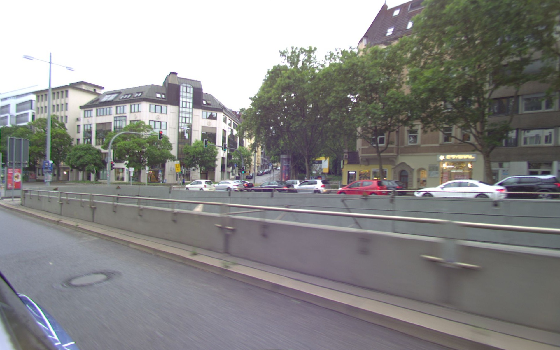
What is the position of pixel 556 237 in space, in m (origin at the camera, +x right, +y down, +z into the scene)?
(8.67, 1.92, 9.00)

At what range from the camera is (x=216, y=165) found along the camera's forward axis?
72.2 metres

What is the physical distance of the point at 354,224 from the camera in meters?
13.1

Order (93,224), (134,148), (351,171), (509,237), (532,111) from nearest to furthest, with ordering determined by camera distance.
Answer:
1. (93,224)
2. (509,237)
3. (532,111)
4. (351,171)
5. (134,148)

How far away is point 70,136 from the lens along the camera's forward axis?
75990 millimetres

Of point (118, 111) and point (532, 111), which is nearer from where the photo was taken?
point (532, 111)

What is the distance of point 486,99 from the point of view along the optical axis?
2455 centimetres

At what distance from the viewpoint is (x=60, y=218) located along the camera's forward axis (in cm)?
1101

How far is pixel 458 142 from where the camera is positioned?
30021 mm

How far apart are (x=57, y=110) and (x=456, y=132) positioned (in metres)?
92.5

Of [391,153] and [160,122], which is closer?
[391,153]

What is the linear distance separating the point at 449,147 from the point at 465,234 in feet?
77.5

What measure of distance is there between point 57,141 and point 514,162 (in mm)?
80184

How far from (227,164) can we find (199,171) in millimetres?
15221

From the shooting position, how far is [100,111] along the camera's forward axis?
7155 centimetres

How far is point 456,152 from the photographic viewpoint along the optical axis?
3004 cm

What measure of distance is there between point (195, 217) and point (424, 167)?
25293 millimetres

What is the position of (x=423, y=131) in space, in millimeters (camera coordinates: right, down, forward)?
(16457, -4542, 32335)

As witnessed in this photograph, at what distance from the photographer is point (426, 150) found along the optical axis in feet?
105

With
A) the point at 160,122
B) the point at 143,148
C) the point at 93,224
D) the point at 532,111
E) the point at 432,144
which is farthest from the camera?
the point at 160,122

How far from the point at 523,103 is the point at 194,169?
198 feet

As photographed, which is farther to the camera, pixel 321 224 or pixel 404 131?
pixel 404 131

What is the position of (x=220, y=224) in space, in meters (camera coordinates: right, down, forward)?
(-3.58, 3.15, 18.89)
